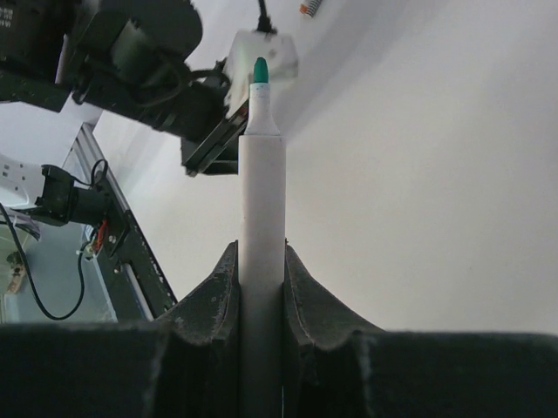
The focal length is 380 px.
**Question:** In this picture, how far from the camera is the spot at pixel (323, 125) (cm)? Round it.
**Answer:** roughly 40 cm

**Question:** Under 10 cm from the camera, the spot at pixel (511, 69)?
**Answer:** no

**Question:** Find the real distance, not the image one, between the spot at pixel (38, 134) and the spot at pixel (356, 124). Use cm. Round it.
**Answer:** roughly 77 cm

